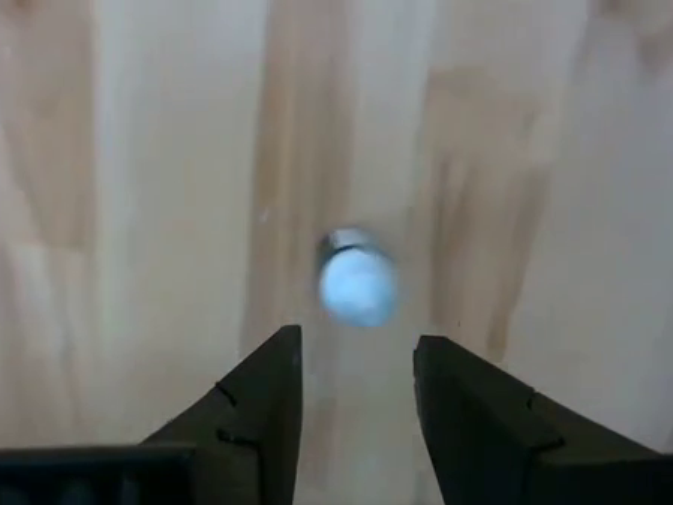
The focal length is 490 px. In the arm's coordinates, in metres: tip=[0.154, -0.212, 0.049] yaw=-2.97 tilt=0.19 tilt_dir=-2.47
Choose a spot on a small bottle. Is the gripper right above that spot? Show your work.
Small bottle: pixel (357, 270)
Where the gripper would land: (340, 308)
Gap right in the picture ≈ 0.005 m
Gap up in the picture ≈ 0.010 m
Picture right, in the arm's axes = (cos(yaw), sin(yaw)) = (cos(-2.97), sin(-2.97)) = (-0.985, -0.171)
Picture up, in the arm's axes = (-sin(yaw), cos(yaw)) = (0.171, -0.985)
Move = gap right × picture right + gap up × picture up = 0.005 × (-0.985, -0.171) + 0.010 × (0.171, -0.985) = (-0.003, -0.011) m
New position = tip + move = (0.154, -0.212) + (-0.003, -0.011) = (0.151, -0.223) m
Distance to move = √((-0.003)² + (-0.011)²) = 0.011 m
Lined up (within 0.02 m)? 0.011 < 0.02, so yes
